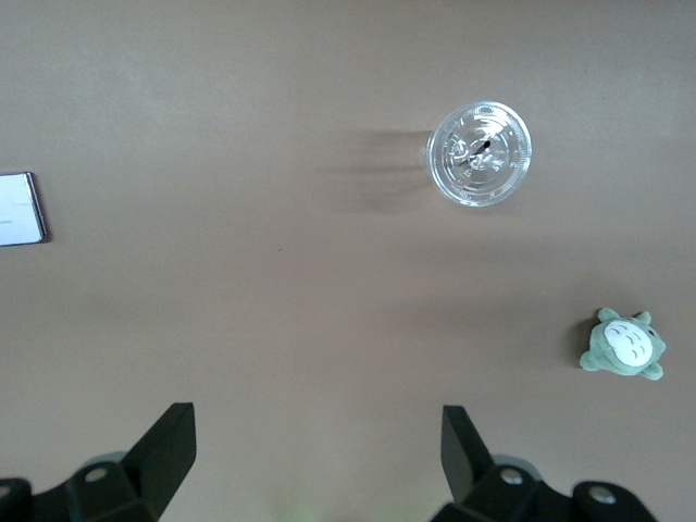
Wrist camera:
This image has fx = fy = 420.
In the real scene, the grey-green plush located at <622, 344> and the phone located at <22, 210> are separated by 0.778 m, point to point.
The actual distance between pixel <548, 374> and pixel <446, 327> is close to 0.178 m.
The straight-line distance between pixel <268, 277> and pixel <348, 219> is 0.133 m.
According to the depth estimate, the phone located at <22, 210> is 0.510 m from the camera.
